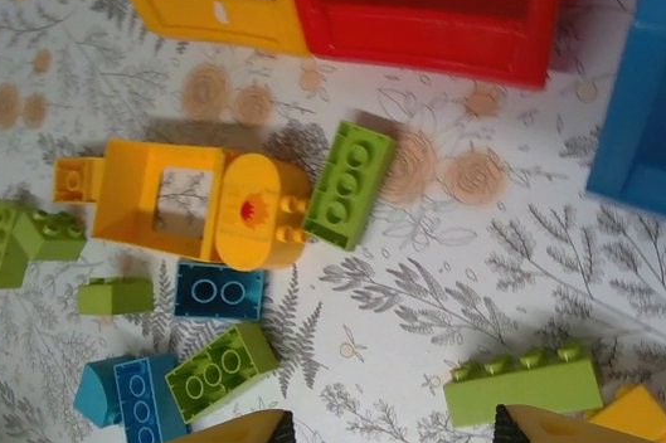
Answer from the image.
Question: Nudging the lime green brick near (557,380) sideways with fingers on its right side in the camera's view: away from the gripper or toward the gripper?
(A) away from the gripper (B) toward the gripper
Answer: (B) toward the gripper

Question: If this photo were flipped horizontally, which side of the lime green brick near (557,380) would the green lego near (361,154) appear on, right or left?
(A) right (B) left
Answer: (A) right

